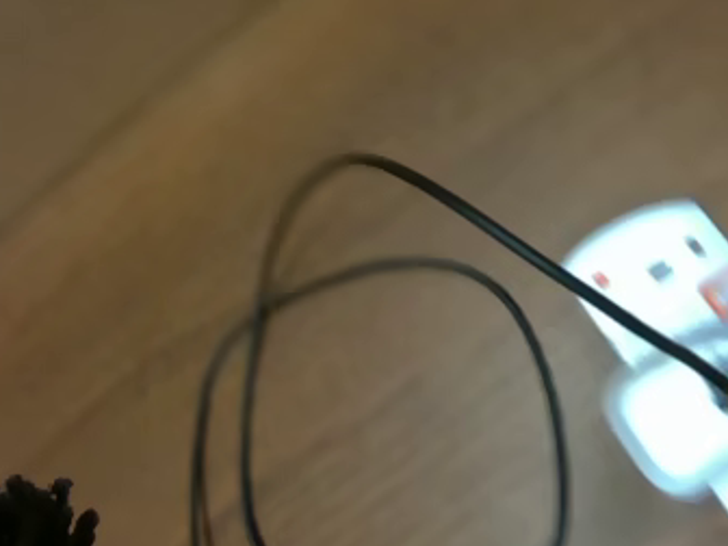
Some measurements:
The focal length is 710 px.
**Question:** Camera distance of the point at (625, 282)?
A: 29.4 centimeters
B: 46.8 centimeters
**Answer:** A

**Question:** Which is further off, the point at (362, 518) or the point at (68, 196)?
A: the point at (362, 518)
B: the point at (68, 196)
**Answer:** B

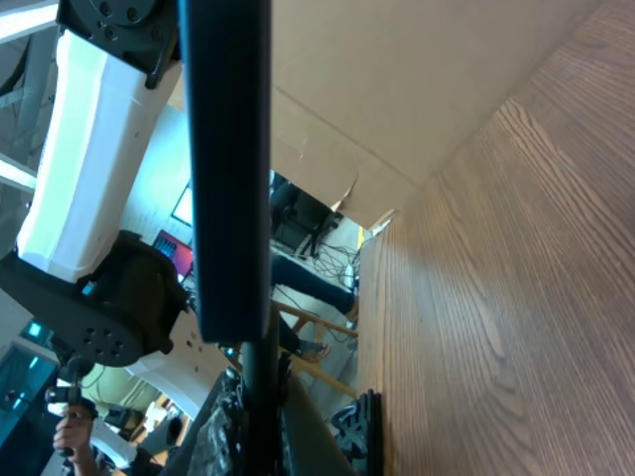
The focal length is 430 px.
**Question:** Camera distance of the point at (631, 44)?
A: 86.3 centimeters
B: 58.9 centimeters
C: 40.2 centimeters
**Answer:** B

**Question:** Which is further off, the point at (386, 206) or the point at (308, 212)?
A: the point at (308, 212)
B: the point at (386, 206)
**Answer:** A

